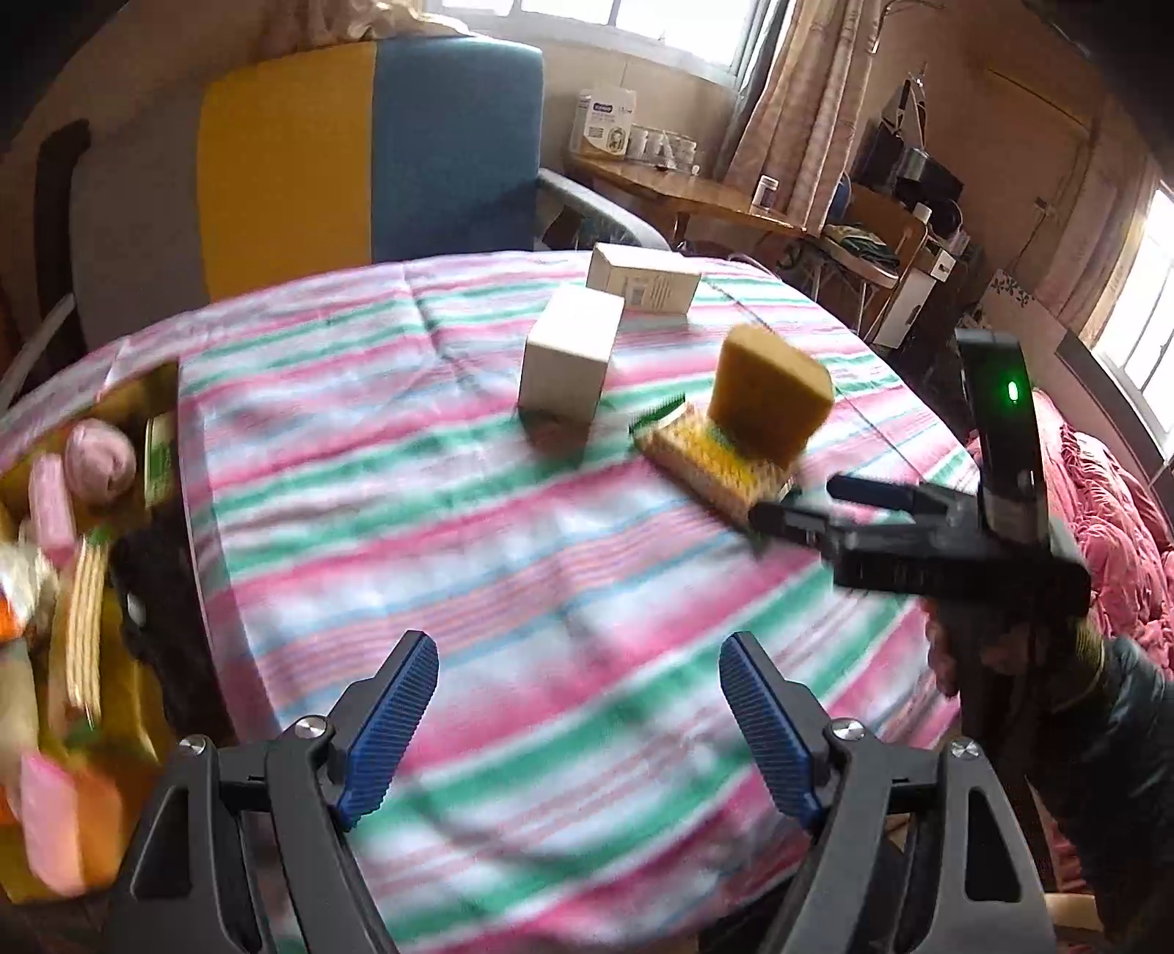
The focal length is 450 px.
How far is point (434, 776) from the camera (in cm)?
14.5
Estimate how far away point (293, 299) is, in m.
0.335
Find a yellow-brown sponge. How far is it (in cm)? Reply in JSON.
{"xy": [772, 392], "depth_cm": 26.2}
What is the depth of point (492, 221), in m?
0.842
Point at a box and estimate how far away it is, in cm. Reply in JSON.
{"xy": [572, 336], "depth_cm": 26.3}
